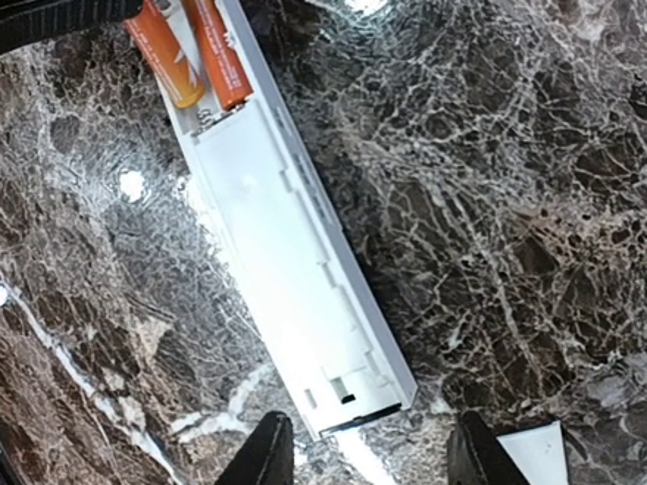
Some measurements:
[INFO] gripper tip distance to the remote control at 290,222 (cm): 5.7
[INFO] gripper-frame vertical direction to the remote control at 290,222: up
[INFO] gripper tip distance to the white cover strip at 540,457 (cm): 7.0
